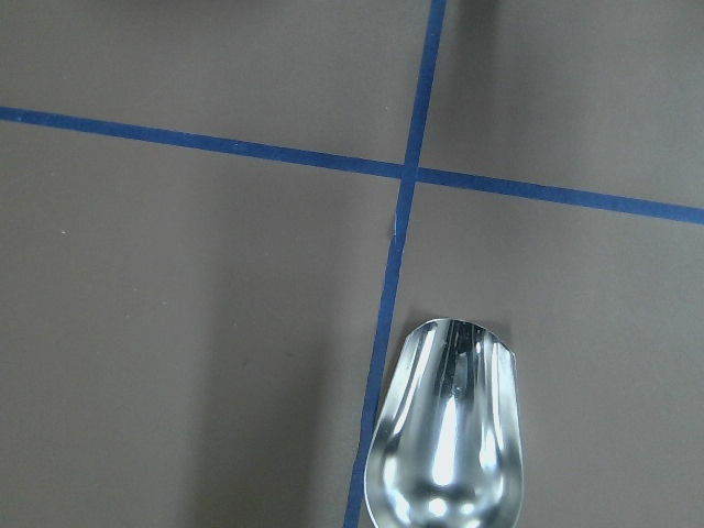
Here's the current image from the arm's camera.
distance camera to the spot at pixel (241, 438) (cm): 36
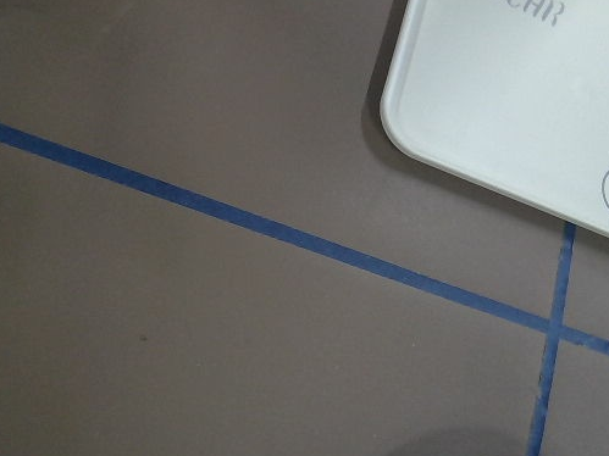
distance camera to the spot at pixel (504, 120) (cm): 40
